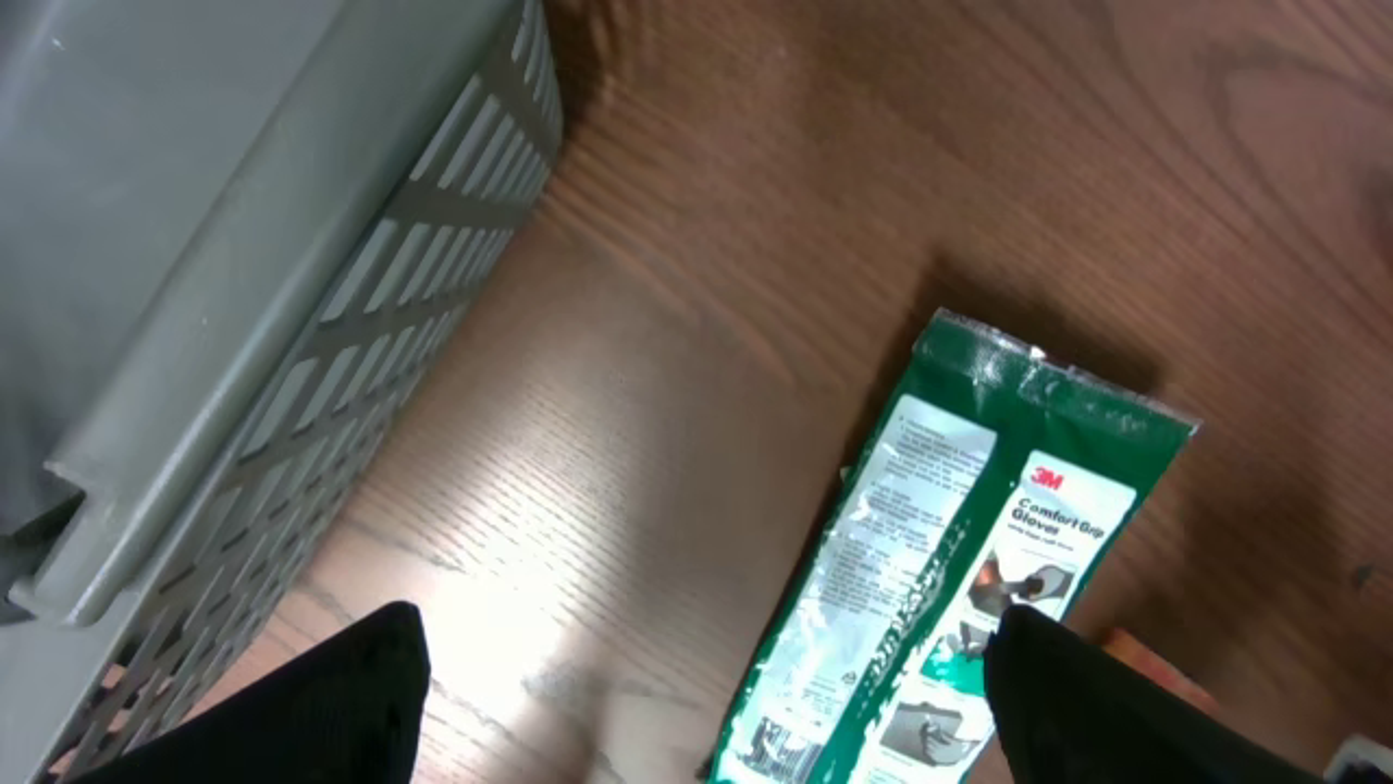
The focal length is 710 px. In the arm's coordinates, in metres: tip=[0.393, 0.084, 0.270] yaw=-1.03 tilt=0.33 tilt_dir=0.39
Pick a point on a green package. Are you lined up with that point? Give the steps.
Green package: pixel (1017, 454)
Where the gripper would land: (675, 386)
Offset right in the picture ≈ 0.165 m
Offset up in the picture ≈ -0.028 m
Picture right, in the arm's axes = (cos(yaw), sin(yaw)) = (cos(-1.03), sin(-1.03)) = (0.515, -0.857)
Picture up, in the arm's axes = (-sin(yaw), cos(yaw)) = (0.857, 0.515)
Move = offset right × picture right + offset up × picture up = 0.165 × (0.515, -0.857) + (-0.028) × (0.857, 0.515) = (0.061, -0.156) m
Goal = tip + move = (0.393, 0.084) + (0.061, -0.156) = (0.454, -0.072) m
Length of the move = √(0.061² + (-0.156)²) = 0.168 m
Lined up (within 0.02 m)? 0.168 ≥ 0.02, so no
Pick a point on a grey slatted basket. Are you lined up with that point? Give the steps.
Grey slatted basket: pixel (264, 401)
Where the gripper would land: (675, 386)
Offset right in the picture ≈ -0.095 m
Offset up in the picture ≈ 0.022 m (measured parallel to the ground, though from here the point appears below the landing spot)
Picture right, in the arm's axes = (cos(yaw), sin(yaw)) = (cos(-1.03), sin(-1.03)) = (0.515, -0.857)
Picture up, in the arm's axes = (-sin(yaw), cos(yaw)) = (0.857, 0.515)
Move = offset right × picture right + offset up × picture up = -0.095 × (0.515, -0.857) + 0.022 × (0.857, 0.515) = (-0.030, 0.093) m
Goal = tip + move = (0.393, 0.084) + (-0.030, 0.093) = (0.363, 0.177) m
Length of the move = √((-0.030)² + 0.093²) = 0.098 m
Lined up (within 0.02 m)? 0.098 ≥ 0.02, so no
